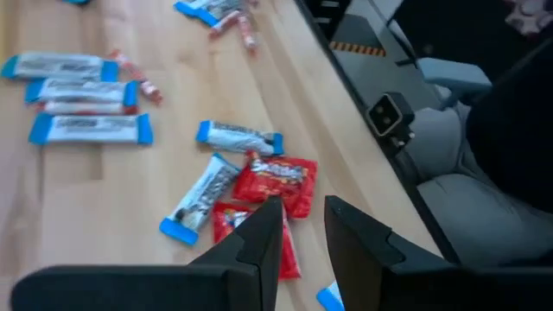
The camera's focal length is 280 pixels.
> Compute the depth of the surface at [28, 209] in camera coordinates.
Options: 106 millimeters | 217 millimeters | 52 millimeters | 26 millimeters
217 millimeters
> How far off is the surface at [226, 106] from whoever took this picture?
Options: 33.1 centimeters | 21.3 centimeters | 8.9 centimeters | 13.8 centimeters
33.1 centimeters
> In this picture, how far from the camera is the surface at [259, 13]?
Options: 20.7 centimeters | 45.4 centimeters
45.4 centimeters
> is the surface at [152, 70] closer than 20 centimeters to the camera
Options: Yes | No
No
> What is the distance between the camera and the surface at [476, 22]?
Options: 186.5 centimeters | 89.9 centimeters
186.5 centimeters
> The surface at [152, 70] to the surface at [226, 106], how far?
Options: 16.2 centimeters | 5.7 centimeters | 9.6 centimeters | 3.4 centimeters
9.6 centimeters
